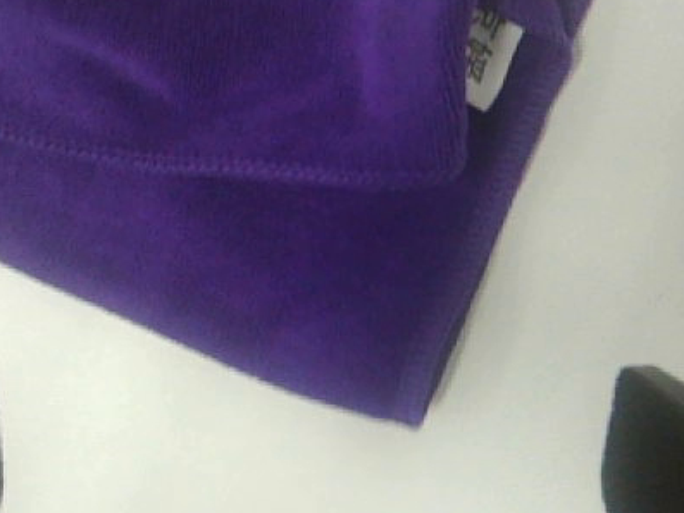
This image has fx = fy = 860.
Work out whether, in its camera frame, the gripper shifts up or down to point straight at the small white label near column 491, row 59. Up.
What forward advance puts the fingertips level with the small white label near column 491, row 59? 0.114 metres.
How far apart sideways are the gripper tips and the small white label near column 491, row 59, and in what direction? Right: 0.051 metres.
